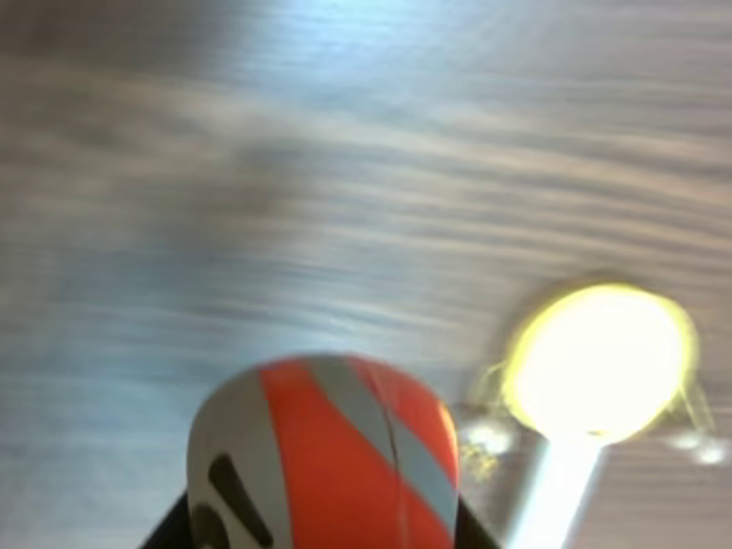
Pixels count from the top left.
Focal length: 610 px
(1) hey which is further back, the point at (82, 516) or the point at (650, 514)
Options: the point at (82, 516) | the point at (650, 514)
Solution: the point at (650, 514)
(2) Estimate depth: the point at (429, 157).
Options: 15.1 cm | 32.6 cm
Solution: 15.1 cm
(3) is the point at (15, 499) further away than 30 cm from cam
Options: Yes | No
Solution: No
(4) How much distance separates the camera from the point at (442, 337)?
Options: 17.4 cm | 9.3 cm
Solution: 17.4 cm
